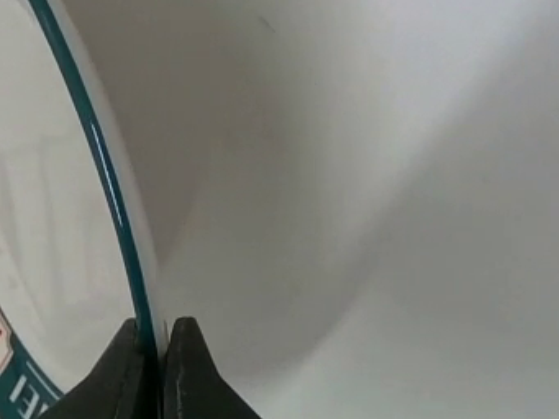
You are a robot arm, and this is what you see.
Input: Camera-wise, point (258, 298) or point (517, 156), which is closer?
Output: point (517, 156)
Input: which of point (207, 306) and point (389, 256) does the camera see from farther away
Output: point (207, 306)
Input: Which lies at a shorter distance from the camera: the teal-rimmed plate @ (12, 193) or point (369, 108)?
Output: point (369, 108)
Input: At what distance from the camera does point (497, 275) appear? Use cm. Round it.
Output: 19 cm
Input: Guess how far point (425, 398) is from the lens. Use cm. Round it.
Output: 21 cm
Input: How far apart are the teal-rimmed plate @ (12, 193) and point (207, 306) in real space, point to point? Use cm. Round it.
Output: 8 cm
